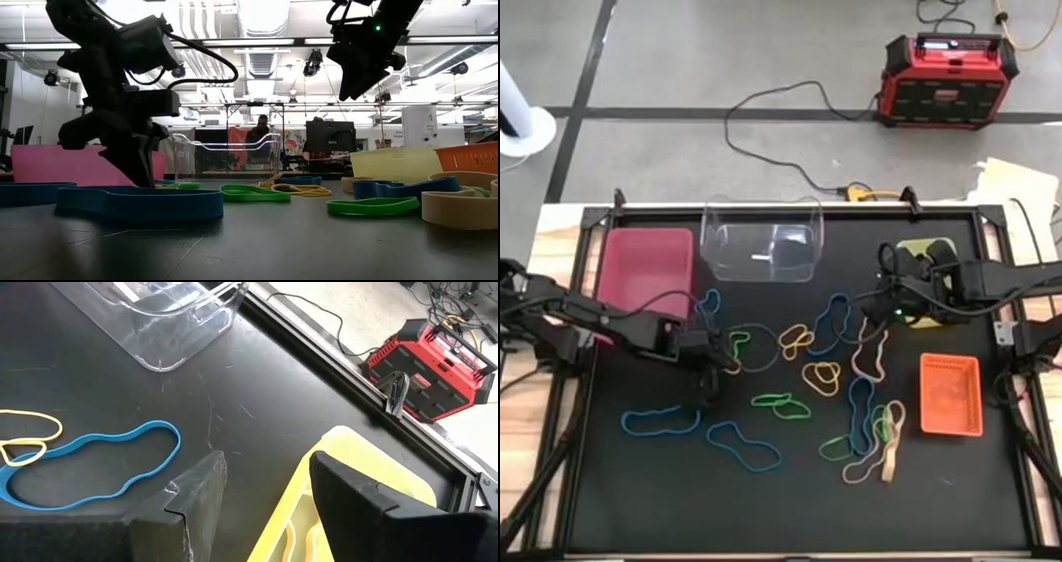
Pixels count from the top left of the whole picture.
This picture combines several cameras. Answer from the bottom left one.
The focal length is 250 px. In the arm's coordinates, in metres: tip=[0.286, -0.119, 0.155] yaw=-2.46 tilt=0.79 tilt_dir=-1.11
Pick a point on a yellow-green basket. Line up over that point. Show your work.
Yellow-green basket: pixel (354, 457)
Spot straight below the gripper: (223, 503)
Error right in the image ≈ 0.129 m
Error up in the image ≈ 0.045 m
Image right, in the arm's axes = (cos(yaw), sin(yaw)) = (cos(-2.46), sin(-2.46)) = (-0.777, -0.630)
Image up, in the arm's axes = (-sin(yaw), cos(yaw)) = (0.630, -0.777)
Move = error right × image right + error up × image up = 0.129 × (-0.777, -0.630) + 0.045 × (0.630, -0.777) = (-0.072, -0.116) m
Target = tip + move = (0.286, -0.119) + (-0.072, -0.116) = (0.214, -0.235) m
Length of the move = √((-0.072)² + (-0.116)²) = 0.137 m
Lined up before moving (within 0.02 m)? 0.137 ≥ 0.02, so no
